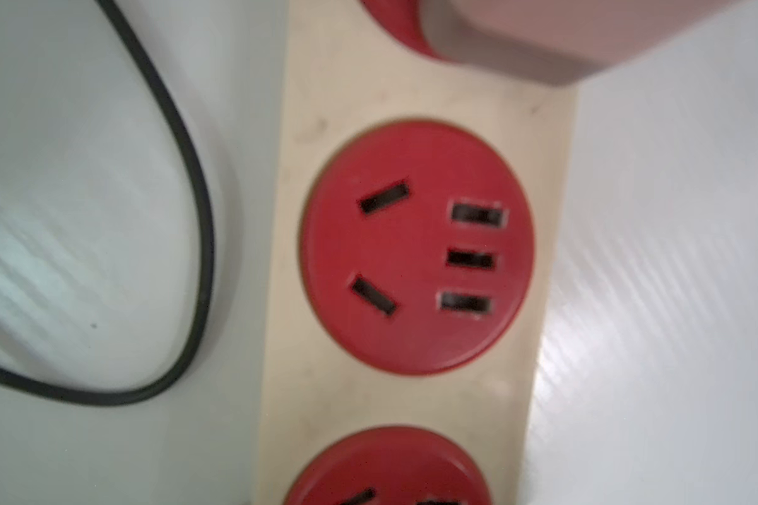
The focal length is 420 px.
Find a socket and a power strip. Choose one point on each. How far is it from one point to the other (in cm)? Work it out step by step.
Socket: pixel (418, 224), depth ≈ 7.3 cm
Power strip: pixel (358, 84), depth ≈ 6.9 cm
Gap in the image plane ≈ 2.3 cm
Depth gap = 7.3 − 6.9 = 0.4 cm
Total distance = √(gap in the image plane² + depth gap²) = √(2.3² + 0.4²) = 2.3 cm
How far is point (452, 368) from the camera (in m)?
0.078
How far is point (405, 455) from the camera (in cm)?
7.9
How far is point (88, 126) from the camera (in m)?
0.078
